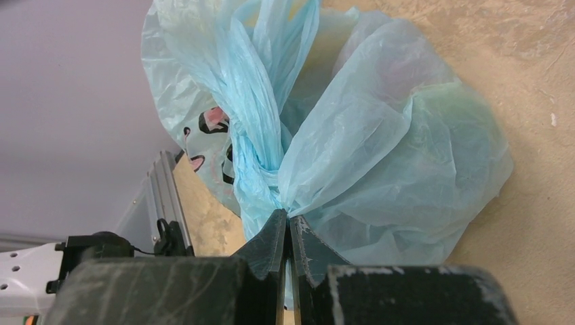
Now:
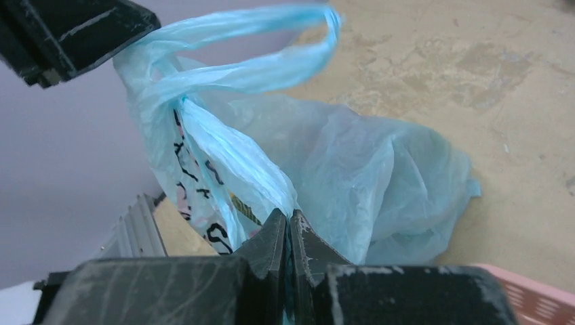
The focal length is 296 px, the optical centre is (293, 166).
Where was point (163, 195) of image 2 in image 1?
[181, 152]
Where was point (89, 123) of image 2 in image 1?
[97, 85]
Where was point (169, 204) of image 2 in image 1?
[186, 163]
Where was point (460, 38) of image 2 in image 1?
out of view
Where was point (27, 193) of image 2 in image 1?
[57, 155]
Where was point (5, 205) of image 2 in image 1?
[41, 167]
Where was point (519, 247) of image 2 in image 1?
[544, 257]
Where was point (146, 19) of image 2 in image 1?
moved
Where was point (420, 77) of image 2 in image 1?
[450, 13]
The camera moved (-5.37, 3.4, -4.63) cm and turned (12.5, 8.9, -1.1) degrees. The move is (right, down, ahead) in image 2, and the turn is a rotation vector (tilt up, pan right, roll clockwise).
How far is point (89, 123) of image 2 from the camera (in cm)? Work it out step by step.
Match in image 1: (97, 85)
Lens distortion: small
With the camera's turn undone = (97, 85) rotated by (-12.5, -8.9, 1.1) degrees = (34, 141)
Disparity in x = 34 − 89 = -55 px
Pixels from centre = 34 − 293 = -259 px
Depth = (focal length × move right − pixels from centre × move ahead) ÷ disparity = (296 × (-5.37) − (-259) × (-4.63)) ÷ (-55) = (-1589.52 − 1199.17) ÷ (-55) = -2788.69 ÷ (-55) = 50.7 cm
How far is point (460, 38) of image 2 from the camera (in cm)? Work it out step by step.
Match in image 1: out of view, so can't triangulate
Depth ≈ 35.2 cm
